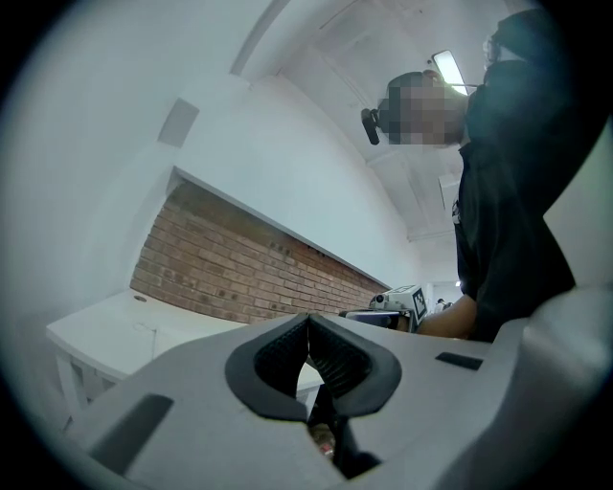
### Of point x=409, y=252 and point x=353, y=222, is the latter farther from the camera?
no

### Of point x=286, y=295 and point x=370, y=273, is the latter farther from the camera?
yes

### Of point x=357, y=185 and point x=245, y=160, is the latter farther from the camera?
no

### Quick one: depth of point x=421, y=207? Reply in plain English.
Depth: 2.48 m.

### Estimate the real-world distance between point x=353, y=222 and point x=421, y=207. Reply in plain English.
I'd say 2.17 m.

